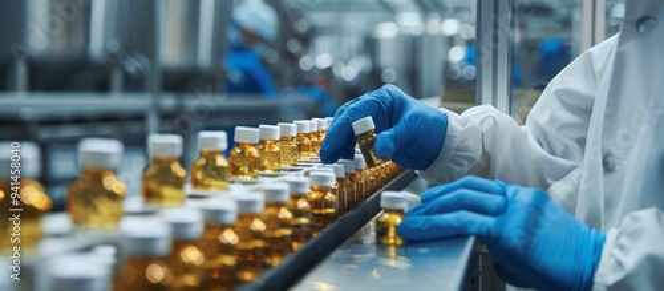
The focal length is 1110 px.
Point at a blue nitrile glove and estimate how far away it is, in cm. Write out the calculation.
Location: (392, 128)
Opposite edges: (330, 128), (446, 130)
Span in the image = √((446 − 330)² + (130 − 128)²) = 116 px
Actual span ≈ 12.3 cm
Depth = focal length × actual span ÷ span in the image = 1110 × 12.3 ÷ 116 = 117.7 cm
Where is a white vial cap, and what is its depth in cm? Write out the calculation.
Location: (146, 237)
Opposite edges: (121, 230), (171, 242)
Span in the image = √((171 − 121)² + (242 − 230)²) = 51 px
Actual span ≈ 3.0 cm
Depth = focal length × actual span ÷ span in the image = 1110 × 3.0 ÷ 51 = 65.3 cm
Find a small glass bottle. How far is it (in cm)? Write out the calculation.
Location: (97, 185)
Opposite edges: (93, 227), (101, 138)
Span in the image = √((101 − 93)² + (227 − 138)²) = 89 px
Actual span ≈ 5.6 cm
Depth = focal length × actual span ÷ span in the image = 1110 × 5.6 ÷ 89 = 69.8 cm
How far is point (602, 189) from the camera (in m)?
1.074
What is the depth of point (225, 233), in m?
0.716
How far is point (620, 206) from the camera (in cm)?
105.2
